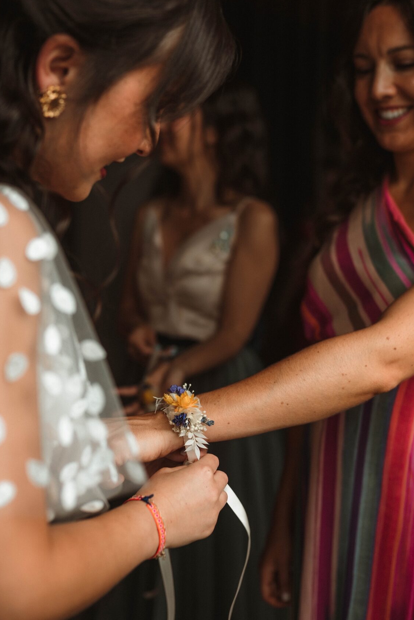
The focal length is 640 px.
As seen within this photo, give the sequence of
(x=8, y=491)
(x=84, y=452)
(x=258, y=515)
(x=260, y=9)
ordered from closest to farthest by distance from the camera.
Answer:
(x=8, y=491)
(x=84, y=452)
(x=258, y=515)
(x=260, y=9)

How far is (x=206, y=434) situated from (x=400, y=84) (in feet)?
2.81

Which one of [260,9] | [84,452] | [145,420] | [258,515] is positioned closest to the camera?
[84,452]

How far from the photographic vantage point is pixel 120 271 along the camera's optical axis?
10.1 ft

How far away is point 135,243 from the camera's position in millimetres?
2524

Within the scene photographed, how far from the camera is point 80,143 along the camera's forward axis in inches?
32.1

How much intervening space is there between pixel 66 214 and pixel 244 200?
1196mm

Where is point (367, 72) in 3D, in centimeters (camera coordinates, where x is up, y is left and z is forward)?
(53, -36, 144)

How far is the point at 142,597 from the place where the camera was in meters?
1.92

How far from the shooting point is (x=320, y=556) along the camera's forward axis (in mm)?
1317

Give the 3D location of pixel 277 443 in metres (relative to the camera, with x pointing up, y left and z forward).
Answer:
(-0.47, -0.25, 2.26)

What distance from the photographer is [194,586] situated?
1946mm

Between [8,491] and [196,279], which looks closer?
[8,491]

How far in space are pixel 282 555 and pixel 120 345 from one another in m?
1.67

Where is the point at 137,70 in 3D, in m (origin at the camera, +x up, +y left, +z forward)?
(0.29, 0.08, 0.78)

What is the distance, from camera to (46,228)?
29.5 inches

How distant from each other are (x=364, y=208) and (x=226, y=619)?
46.8 inches

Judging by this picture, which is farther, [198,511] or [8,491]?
[198,511]

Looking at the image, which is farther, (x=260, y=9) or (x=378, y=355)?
(x=260, y=9)

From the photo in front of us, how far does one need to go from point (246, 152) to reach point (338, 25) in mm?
1160

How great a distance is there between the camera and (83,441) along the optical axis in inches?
31.2

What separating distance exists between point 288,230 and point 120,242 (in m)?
0.96

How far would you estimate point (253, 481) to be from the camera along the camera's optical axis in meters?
2.11
